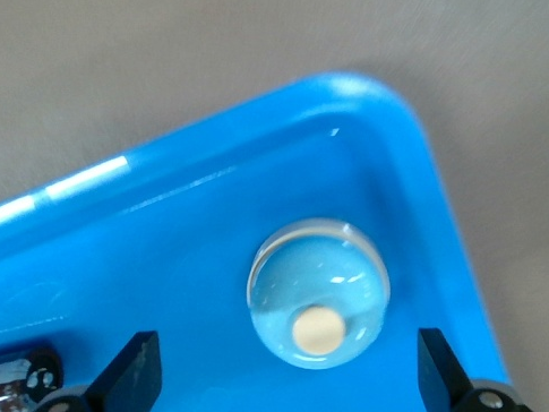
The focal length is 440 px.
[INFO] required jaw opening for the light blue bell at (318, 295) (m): 0.06
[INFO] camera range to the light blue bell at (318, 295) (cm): 17
